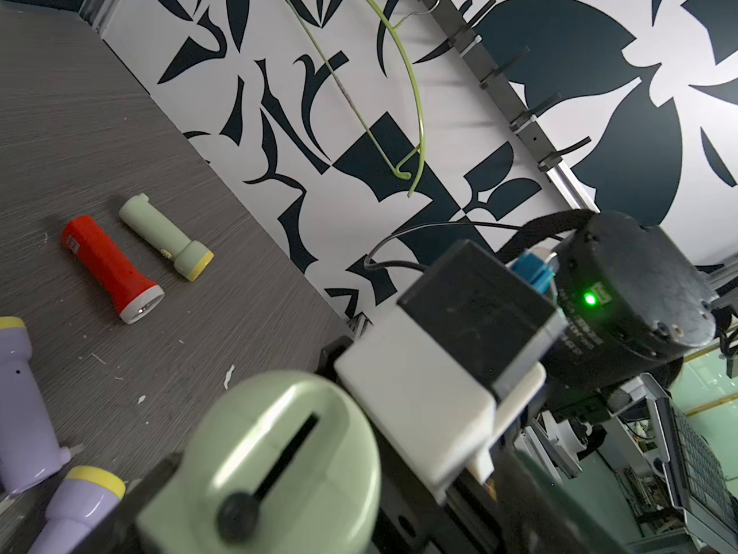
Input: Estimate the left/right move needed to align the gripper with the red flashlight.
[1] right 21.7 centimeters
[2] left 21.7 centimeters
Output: 2
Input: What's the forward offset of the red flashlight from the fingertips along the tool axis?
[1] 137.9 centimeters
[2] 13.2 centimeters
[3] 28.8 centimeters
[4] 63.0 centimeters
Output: 3
